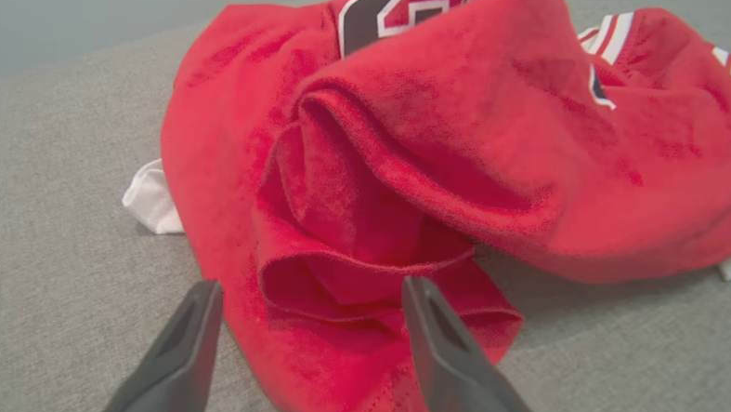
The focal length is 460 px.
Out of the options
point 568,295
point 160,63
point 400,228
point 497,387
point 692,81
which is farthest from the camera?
point 160,63

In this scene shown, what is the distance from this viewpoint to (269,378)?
0.452ft

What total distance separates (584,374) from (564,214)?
6.4 cm

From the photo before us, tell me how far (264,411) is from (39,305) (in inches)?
3.79

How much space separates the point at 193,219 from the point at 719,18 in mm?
405

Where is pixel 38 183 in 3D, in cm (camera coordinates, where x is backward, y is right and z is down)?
(-20.1, -15.6, -1.1)

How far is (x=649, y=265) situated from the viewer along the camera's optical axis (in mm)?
155

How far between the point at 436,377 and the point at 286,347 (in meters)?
0.072

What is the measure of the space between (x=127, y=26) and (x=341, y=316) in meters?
0.576

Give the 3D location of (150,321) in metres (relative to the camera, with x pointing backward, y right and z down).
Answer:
(-0.155, -0.078, 0.041)

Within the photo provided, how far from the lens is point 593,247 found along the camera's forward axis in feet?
0.445

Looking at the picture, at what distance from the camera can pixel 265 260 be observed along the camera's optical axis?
0.116 m

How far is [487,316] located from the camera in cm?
15.5

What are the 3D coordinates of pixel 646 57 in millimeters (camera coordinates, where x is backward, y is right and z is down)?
(-250, 144, -76)

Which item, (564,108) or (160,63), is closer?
(564,108)

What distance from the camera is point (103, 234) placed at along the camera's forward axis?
0.181 metres

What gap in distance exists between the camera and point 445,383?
0.078m

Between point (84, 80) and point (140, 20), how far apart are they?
345 millimetres

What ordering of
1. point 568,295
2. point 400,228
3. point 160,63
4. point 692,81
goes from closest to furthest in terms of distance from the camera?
point 400,228 → point 568,295 → point 692,81 → point 160,63

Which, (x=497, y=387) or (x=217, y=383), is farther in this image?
(x=217, y=383)

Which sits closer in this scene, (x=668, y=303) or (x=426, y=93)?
(x=426, y=93)

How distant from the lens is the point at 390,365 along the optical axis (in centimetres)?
14.4

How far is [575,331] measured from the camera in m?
0.167
